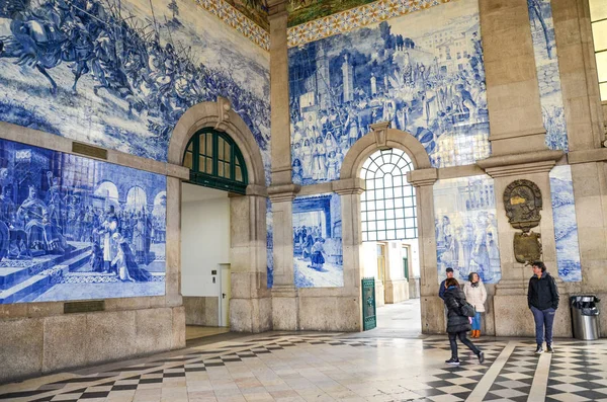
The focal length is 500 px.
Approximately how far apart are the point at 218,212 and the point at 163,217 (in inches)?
163

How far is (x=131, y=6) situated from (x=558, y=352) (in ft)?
35.6

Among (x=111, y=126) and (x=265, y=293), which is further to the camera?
(x=265, y=293)

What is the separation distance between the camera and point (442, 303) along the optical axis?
12047mm

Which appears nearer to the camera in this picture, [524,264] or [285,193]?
[524,264]

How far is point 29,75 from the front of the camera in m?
8.58

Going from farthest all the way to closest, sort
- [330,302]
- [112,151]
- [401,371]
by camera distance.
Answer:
[330,302] > [112,151] > [401,371]

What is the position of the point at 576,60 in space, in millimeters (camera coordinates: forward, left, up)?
(11438, -6233, 3215)

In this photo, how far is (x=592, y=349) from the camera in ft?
29.4

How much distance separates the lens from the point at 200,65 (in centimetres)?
1260

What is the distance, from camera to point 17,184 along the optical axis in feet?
26.9

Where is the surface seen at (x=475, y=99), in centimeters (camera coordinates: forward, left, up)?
(1238, -427, 250)

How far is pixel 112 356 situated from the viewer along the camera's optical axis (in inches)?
368

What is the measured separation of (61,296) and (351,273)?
23.6 ft

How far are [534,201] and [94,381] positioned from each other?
963 centimetres

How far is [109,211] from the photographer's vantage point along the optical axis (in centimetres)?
973

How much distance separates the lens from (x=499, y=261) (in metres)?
11.6

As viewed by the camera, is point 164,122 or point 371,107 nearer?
point 164,122

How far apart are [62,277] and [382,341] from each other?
6573 millimetres

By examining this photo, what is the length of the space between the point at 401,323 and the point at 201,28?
9892mm

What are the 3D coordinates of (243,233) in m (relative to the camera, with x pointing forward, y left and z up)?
(13.97, 1.68, -0.90)

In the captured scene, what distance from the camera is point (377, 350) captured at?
966cm

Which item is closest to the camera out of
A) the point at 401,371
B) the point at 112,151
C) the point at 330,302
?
the point at 401,371
